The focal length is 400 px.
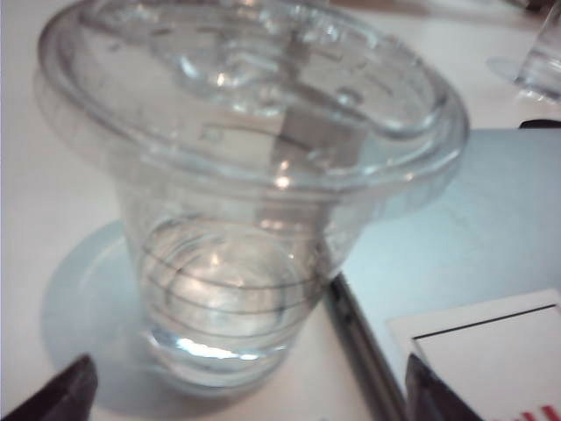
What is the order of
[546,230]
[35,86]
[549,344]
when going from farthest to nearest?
[35,86] > [546,230] > [549,344]

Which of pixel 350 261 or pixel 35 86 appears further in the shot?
pixel 35 86

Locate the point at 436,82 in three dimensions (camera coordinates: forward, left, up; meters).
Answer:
(0.413, -0.154, 0.133)

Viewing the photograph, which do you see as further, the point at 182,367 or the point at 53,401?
the point at 182,367

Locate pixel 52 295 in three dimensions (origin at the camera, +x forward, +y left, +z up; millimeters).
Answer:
(157, 93, -33)

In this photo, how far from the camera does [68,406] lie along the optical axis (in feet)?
0.258

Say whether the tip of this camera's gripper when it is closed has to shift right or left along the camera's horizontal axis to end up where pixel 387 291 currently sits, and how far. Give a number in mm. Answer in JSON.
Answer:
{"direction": "right", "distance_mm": 50}

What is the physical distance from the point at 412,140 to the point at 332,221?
0.354ft

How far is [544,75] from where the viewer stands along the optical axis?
1.412 feet

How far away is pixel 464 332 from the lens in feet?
0.519

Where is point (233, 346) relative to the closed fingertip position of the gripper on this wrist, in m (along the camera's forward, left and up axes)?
(0.061, 0.012, -0.015)

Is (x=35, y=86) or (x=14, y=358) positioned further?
(x=35, y=86)

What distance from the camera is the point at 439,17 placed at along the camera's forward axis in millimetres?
655

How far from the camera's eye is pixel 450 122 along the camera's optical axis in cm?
35.1

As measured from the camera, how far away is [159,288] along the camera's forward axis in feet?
0.550

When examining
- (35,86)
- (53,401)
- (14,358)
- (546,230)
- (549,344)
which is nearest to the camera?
(53,401)

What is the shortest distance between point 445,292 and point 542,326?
4.2cm

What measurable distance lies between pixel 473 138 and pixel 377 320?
18.9 cm

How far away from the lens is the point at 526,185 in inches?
9.87

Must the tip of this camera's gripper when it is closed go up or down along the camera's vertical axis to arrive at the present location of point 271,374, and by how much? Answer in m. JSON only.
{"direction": "down", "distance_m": 0.024}

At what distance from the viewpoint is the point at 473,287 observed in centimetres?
17.7

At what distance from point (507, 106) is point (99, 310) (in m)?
0.424

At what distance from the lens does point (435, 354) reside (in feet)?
0.486

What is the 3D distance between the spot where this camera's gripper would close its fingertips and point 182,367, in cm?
6.2

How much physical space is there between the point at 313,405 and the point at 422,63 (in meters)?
0.393

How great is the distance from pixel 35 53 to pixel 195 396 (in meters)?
0.286

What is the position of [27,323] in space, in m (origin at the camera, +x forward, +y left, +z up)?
(0.147, 0.096, -0.041)
